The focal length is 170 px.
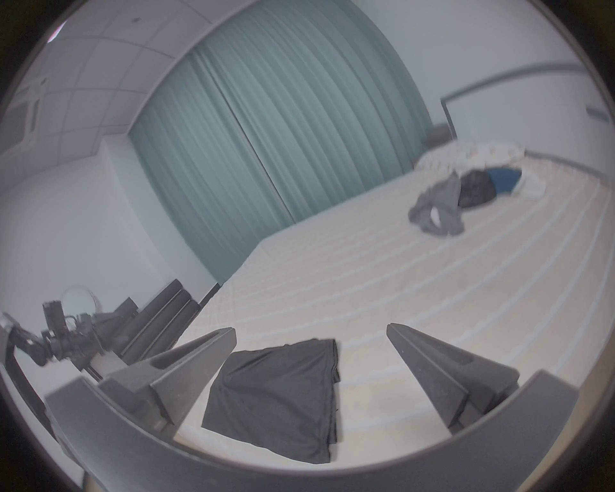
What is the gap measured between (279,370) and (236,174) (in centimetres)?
174.4

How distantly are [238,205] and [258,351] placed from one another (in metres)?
1.64

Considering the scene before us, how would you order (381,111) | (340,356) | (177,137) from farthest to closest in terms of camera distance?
(177,137)
(381,111)
(340,356)

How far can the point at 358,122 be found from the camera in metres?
1.22

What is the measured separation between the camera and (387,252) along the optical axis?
0.49m

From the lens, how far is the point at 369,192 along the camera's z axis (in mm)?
1192

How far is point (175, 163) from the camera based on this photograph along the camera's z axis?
1.56 metres

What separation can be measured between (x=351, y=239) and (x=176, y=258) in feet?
7.49

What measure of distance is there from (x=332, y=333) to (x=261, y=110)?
177.9cm

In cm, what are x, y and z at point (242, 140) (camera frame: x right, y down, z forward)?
(-63.2, -104.0, 139.4)

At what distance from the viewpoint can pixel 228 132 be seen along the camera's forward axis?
136.6 centimetres

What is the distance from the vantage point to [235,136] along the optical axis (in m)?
1.38

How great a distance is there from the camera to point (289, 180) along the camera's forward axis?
1539 millimetres

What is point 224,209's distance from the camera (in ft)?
5.75

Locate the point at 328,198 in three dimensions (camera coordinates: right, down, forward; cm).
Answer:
(20.7, -46.2, 156.6)

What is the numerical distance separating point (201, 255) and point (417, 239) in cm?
246.9

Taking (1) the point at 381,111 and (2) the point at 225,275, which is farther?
(2) the point at 225,275

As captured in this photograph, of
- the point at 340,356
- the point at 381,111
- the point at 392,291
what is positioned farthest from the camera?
the point at 381,111

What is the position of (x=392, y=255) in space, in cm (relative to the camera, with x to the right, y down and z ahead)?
(25.4, 2.7, 46.4)

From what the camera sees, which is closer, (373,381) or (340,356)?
(373,381)

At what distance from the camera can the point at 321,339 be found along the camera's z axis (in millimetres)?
342

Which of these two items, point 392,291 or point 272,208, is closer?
point 392,291

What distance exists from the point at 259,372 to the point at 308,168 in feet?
5.05
